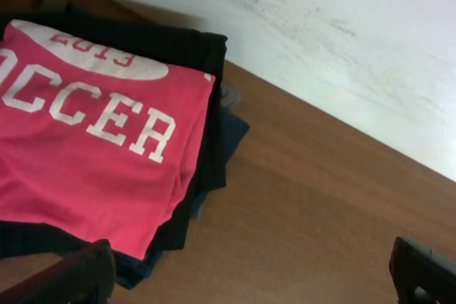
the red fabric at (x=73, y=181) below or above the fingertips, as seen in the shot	above
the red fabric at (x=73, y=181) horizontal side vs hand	left
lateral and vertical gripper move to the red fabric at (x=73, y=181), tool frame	left by 0.171 m / down by 0.070 m
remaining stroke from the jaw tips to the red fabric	0.157 m
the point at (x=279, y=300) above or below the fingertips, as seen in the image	below
